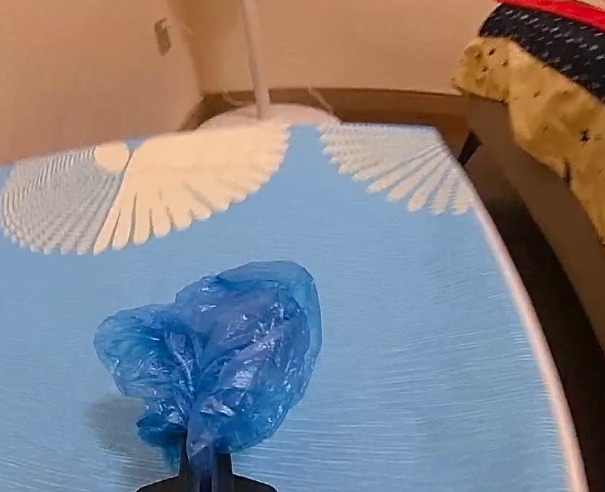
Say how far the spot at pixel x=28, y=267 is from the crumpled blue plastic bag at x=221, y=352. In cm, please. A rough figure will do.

21 centimetres

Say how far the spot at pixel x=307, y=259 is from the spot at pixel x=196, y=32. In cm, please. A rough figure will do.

119 centimetres

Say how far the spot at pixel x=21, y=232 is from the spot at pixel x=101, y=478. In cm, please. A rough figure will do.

23 centimetres

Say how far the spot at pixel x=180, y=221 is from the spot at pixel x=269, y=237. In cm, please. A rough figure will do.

6 centimetres

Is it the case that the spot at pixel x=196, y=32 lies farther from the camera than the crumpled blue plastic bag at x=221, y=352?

yes

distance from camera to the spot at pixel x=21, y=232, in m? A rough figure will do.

Approximately 0.29 metres.

